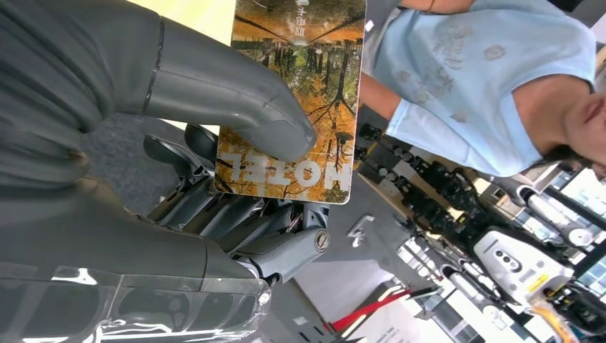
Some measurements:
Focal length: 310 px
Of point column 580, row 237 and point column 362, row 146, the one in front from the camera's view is point column 580, row 237.
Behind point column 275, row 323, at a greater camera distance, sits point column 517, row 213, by 0.60 metres.
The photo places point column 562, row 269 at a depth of 1.46 metres.
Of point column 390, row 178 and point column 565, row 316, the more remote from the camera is point column 390, row 178.
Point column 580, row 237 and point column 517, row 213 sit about 0.30 metres from each other.
